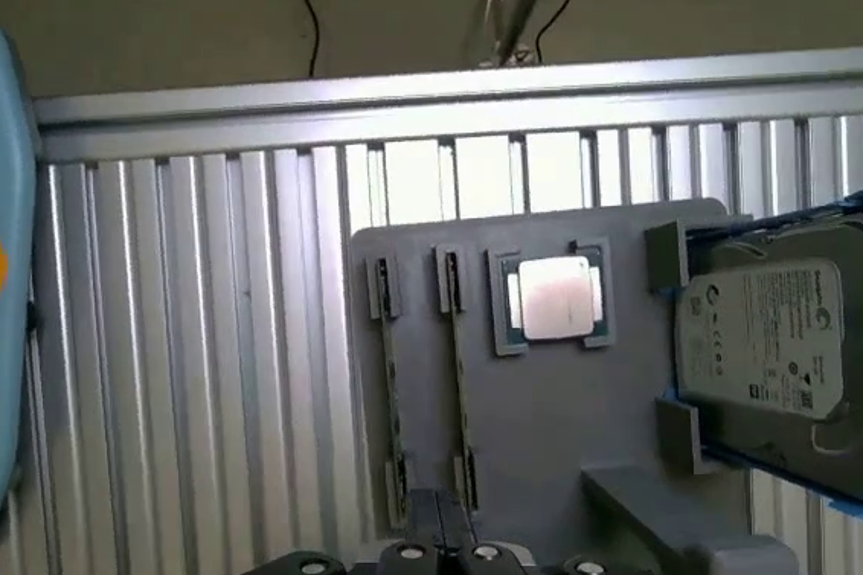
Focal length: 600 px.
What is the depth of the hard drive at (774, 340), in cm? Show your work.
Physical size ~ 10.5 cm
Edge pixels: (774, 220), (774, 470)
Apparent size = 470 - 220 = 250 px
Distance = focal length * physical size / apparent size = 600 * 10.5 / 250 = 25.2 cm
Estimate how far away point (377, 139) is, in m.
0.338
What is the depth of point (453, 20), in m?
1.159
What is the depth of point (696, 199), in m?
0.332
